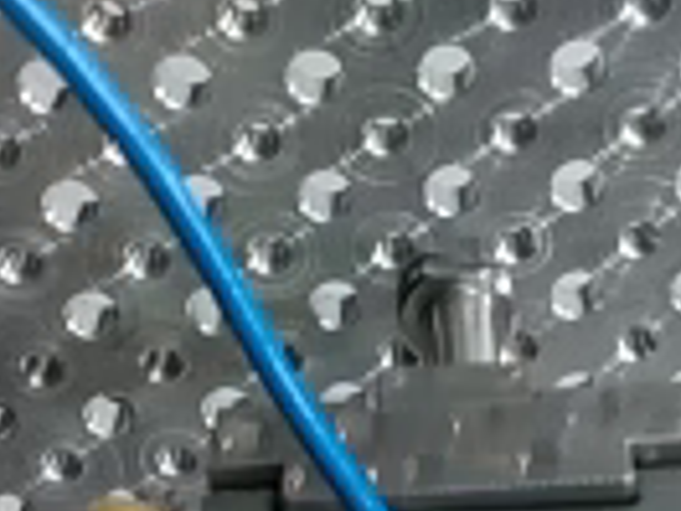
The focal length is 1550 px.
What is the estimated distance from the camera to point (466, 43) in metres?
0.233

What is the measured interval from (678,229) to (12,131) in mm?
105

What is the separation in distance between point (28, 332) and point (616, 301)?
0.317 feet

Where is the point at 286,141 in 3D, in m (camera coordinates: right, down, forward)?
(-0.008, -0.017, 0.242)

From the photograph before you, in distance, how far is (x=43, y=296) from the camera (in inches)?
10.09

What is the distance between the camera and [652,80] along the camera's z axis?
234mm

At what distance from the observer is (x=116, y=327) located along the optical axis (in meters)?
0.259

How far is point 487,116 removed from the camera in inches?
9.37

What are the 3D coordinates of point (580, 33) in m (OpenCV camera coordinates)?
(0.036, -0.033, 0.231)

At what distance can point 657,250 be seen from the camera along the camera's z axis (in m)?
0.248

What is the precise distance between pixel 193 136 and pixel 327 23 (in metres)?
0.028

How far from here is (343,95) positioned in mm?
238

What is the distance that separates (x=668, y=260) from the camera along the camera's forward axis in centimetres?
24.9

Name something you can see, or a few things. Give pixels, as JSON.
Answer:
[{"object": "blue cable", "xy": [90, 85]}]

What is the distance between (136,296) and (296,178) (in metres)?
0.034
